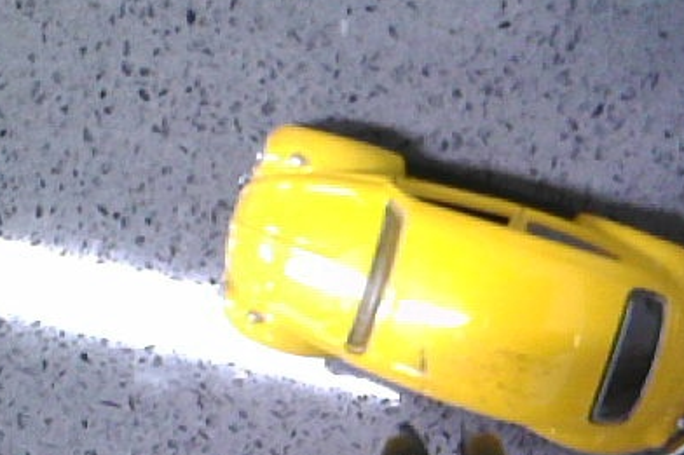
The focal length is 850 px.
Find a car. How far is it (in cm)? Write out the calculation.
Position in the image: (585, 330)
Opposite edges: (448, 401), (514, 202)
Apparent span = sqrt((514 - 448)**2 + (401 - 202)**2) = 210 px
Real span ~ 4.1 cm
Depth = focal length * real span / apparent span = 850 * 4.1 / 210 = 16.6 cm
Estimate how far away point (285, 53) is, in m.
0.196
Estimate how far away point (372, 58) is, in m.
0.194
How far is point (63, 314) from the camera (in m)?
0.206
